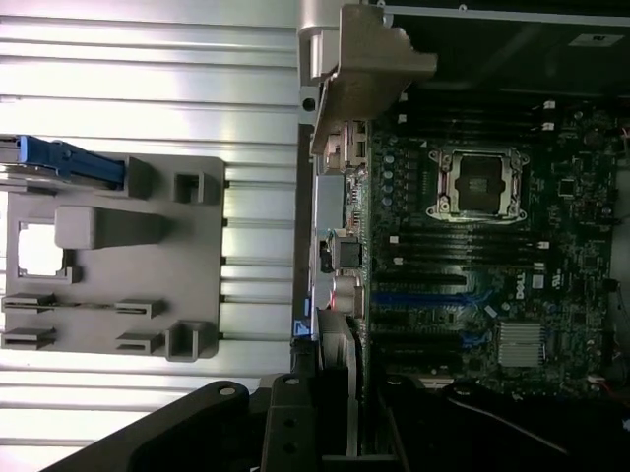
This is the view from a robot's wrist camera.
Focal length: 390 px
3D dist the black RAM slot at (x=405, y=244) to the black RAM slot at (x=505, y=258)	10.3 centimeters
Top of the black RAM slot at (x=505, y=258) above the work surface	1.8 centimeters
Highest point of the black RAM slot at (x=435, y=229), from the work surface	1.7 centimeters
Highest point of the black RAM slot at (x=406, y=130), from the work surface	1.8 centimeters
